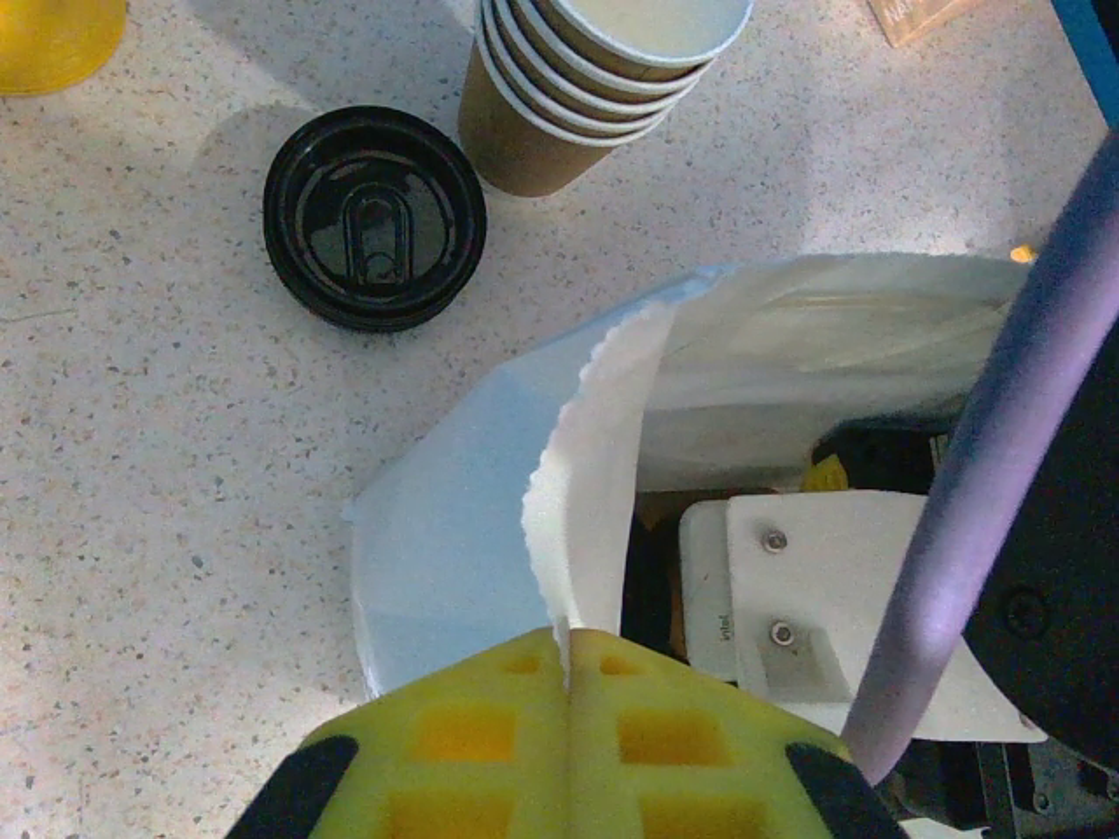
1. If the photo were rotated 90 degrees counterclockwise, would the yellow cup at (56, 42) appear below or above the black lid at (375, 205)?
below
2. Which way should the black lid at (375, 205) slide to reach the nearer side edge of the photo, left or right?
left
